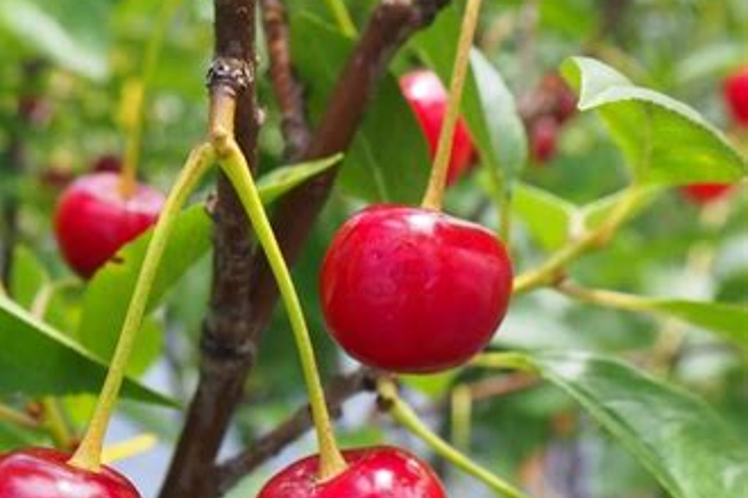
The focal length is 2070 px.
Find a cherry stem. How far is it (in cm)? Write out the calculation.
Position in the image: (289, 299)
Edge pixels: (230, 136), (338, 471)
Apparent size = sqrt((338 - 230)**2 + (471 - 136)**2) = 352 px
Real size ~ 3.4 cm
Distance = focal length * real size / apparent size = 2070 * 3.4 / 352 = 20.0 cm
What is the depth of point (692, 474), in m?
0.234
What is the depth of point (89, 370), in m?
0.240
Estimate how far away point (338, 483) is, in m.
0.213
